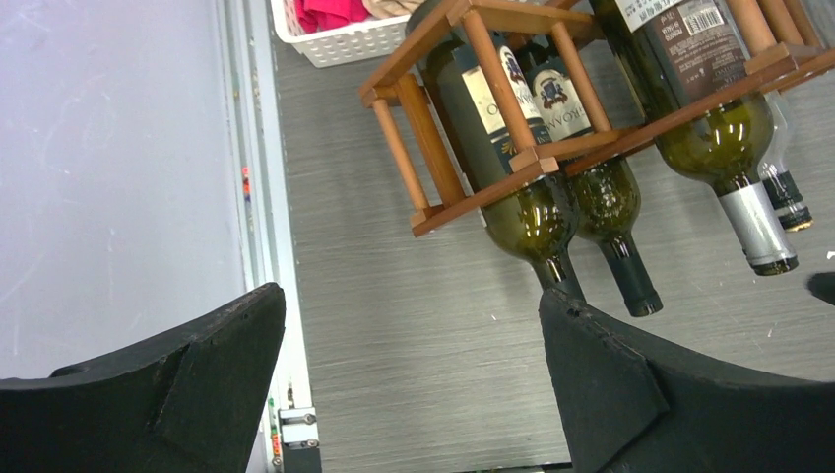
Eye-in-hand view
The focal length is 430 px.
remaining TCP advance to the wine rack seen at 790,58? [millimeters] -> Estimated 153 millimeters.
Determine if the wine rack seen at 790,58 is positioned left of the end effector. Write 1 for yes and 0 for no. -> 0
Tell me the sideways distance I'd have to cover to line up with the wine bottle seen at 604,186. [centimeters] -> 16.8 centimeters right, roughly.
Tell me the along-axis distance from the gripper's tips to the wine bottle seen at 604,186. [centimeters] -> 19.4 centimeters along the approach axis.
